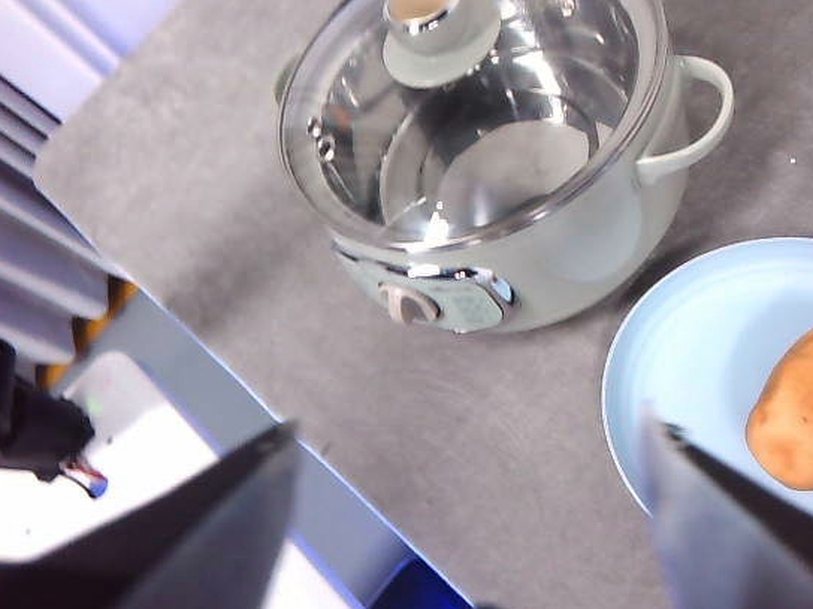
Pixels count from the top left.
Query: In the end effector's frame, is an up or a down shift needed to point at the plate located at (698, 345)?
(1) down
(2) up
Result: 1
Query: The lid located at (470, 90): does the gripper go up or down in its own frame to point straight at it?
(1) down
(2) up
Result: 2
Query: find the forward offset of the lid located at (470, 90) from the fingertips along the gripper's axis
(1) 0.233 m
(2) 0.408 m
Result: 2
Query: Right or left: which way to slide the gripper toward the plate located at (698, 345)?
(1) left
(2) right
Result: 2
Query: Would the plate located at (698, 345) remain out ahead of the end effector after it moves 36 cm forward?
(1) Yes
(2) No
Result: 2
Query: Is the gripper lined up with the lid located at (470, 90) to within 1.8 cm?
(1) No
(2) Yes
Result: 1
